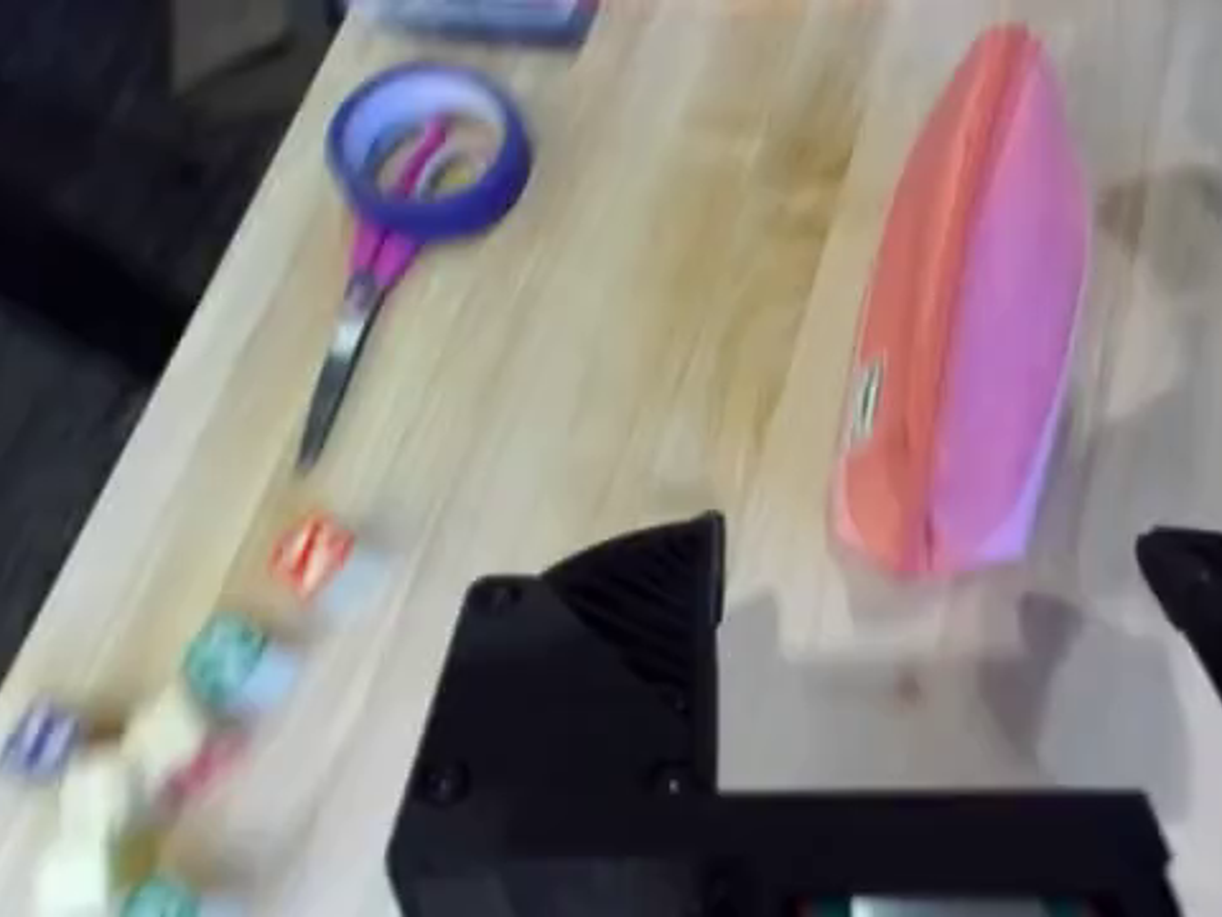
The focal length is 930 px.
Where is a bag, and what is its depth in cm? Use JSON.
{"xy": [963, 306], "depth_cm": 32.2}
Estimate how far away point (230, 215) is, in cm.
162.3
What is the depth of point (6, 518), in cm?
152.8
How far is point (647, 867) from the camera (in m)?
0.106
